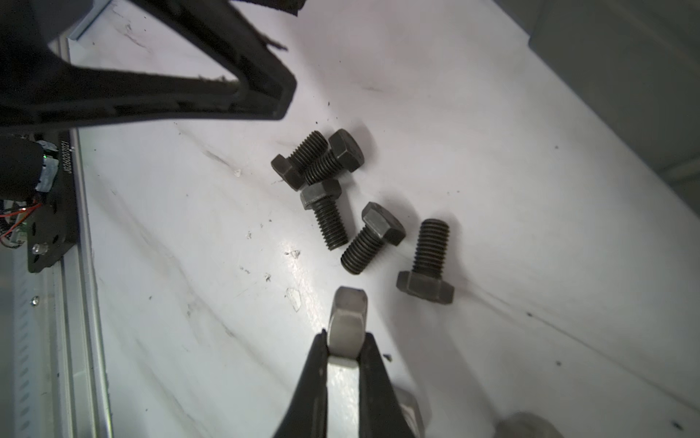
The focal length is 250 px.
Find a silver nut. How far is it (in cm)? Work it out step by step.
Location: (348, 311)
Endpoints: (329, 320), (366, 326)
Apparent size = √((366 - 329)² + (326 - 320)²) = 37 px
Real size ≈ 1.2 cm
Distance from the camera = focal length × real size / apparent size = 250 × 1.2 / 37 = 8.1 cm
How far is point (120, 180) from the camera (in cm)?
23.4
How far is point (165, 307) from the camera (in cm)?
18.4
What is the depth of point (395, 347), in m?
0.122
